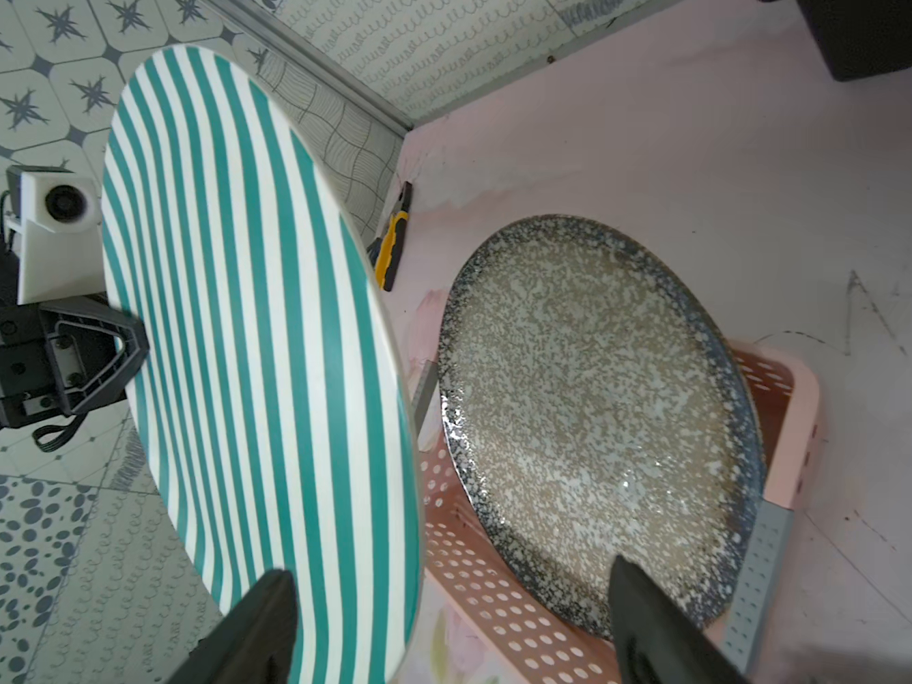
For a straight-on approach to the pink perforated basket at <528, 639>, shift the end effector 5 centimetres to the right and 23 centimetres down.
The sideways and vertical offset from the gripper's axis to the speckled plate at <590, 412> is 10 centimetres to the right and 10 centimetres down.
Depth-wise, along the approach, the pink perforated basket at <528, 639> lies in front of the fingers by 13 centimetres.
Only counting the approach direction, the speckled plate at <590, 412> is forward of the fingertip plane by 20 centimetres.
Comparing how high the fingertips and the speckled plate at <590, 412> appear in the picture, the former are lower.
